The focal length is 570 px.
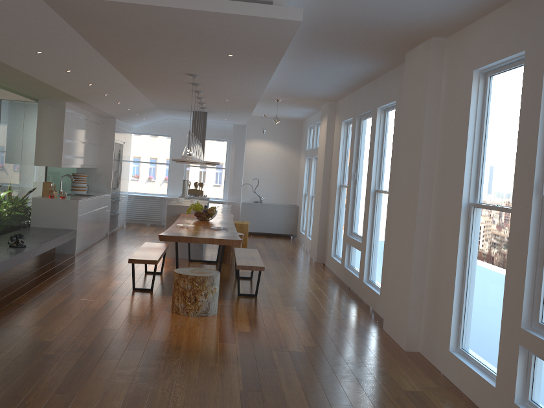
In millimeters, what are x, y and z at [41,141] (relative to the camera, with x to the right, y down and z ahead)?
(-3409, -927, 8549)

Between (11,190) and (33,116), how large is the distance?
1.25 metres

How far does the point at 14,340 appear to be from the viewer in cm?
451

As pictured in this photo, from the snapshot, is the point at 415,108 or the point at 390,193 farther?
the point at 390,193

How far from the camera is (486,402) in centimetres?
373

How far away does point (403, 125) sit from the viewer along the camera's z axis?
5455 mm

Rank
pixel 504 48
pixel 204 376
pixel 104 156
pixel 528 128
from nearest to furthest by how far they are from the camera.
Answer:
pixel 528 128 → pixel 504 48 → pixel 204 376 → pixel 104 156

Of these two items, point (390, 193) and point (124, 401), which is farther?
point (390, 193)

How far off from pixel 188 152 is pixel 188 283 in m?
1.77

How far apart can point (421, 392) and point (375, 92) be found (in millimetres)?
4065

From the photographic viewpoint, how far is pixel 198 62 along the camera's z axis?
5.90m

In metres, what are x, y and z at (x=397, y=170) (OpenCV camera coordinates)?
(1.22, -0.32, 5.52)

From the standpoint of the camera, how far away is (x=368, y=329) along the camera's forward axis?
5.60 m

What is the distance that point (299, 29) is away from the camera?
4932 millimetres

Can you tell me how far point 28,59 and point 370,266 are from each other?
14.3 feet

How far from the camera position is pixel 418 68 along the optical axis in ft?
16.8

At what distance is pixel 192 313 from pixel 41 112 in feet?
15.1

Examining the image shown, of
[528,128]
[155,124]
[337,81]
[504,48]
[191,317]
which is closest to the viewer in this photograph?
[528,128]

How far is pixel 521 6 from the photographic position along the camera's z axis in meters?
3.60

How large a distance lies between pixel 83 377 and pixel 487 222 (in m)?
2.96

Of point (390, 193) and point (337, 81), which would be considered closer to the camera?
point (390, 193)

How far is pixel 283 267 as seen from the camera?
8.89 m

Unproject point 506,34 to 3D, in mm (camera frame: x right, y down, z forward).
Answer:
(1562, -1134, 3777)
